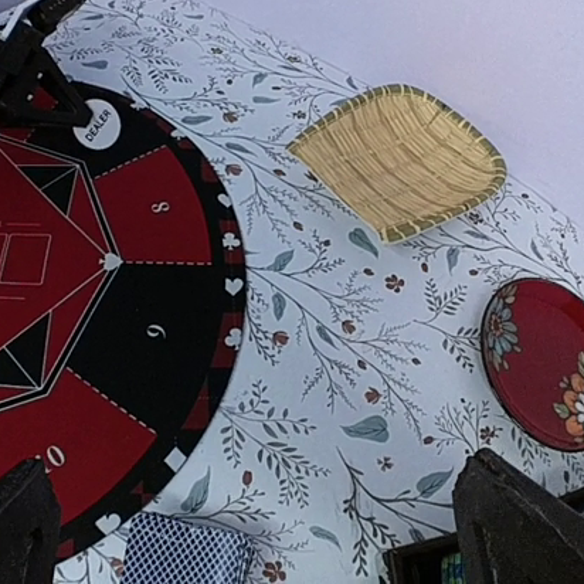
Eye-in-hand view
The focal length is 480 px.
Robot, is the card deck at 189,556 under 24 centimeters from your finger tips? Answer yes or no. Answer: Yes.
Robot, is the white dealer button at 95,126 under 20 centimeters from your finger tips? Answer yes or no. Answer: No.
